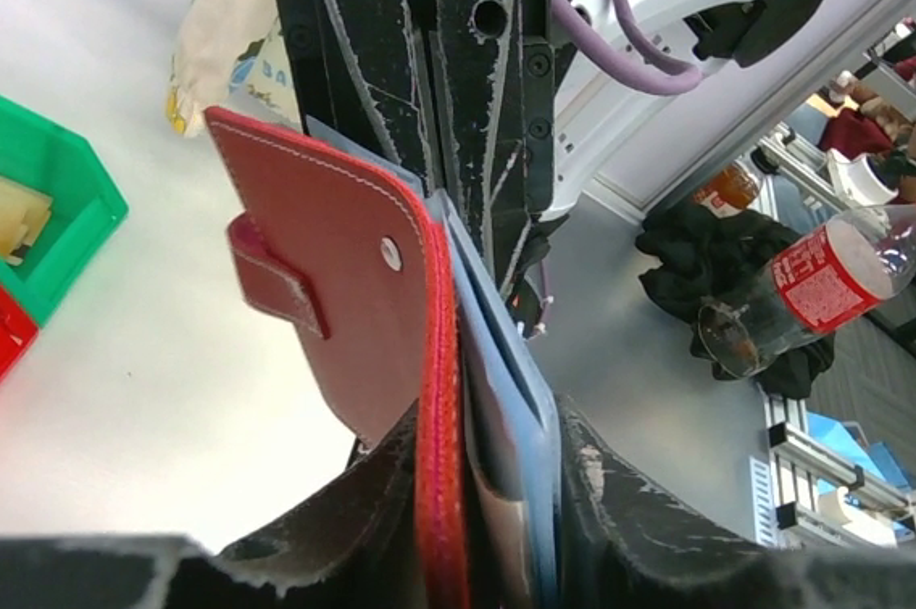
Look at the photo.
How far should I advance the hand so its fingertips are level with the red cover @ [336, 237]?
2.3 cm or so.
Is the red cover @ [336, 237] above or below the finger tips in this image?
The red cover @ [336, 237] appears above the finger tips in the image.
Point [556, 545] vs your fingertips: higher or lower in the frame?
Point [556, 545] is lower in the frame.
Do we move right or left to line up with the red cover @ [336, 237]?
The red cover @ [336, 237]? left.
